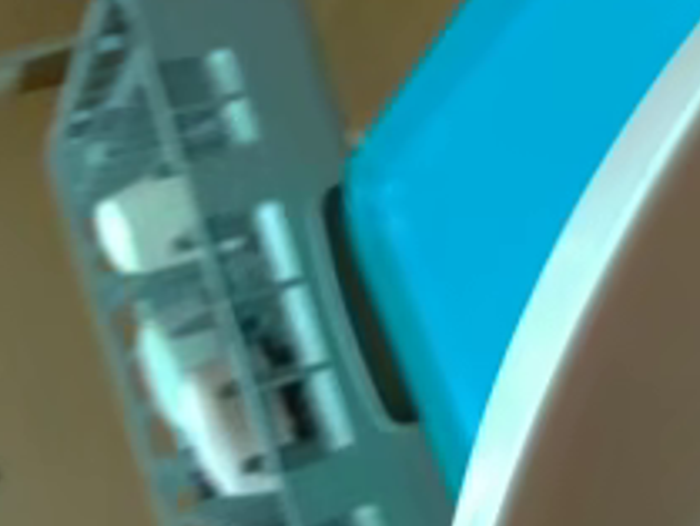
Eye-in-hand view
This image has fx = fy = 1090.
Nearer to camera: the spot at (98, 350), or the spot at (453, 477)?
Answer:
The spot at (453, 477), I think.
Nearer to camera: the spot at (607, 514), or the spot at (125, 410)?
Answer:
The spot at (607, 514), I think.
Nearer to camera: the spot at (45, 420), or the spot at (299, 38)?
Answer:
The spot at (299, 38), I think.
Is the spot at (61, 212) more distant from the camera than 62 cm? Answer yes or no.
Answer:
Yes
